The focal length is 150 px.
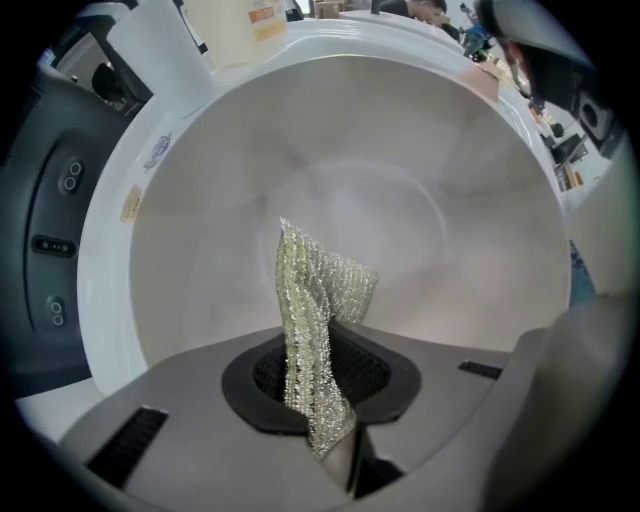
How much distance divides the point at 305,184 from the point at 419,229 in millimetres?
134

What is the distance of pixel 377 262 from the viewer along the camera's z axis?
0.142 m

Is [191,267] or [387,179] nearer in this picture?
[191,267]

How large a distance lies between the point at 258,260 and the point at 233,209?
0.182 ft

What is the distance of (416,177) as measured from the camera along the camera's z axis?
0.144m

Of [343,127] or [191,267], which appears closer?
[191,267]

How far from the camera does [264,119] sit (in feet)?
0.366

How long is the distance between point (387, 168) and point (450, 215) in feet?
0.313

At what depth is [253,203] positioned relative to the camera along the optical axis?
0.145 metres

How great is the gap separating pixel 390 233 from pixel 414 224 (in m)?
0.033

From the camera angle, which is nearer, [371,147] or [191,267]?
[191,267]

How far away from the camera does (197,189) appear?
101 mm

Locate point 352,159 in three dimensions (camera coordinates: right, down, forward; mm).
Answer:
(37, -101, 147)

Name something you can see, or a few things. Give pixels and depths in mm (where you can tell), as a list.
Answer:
- pan (451, 199): 143 mm
- shiny mesh scrubber (314, 299)

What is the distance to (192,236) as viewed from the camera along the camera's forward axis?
0.102m

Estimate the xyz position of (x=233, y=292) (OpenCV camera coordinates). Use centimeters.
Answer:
(-7.4, 3.5, 12.0)

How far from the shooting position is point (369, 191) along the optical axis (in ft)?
0.495

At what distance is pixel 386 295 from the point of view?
13.7cm
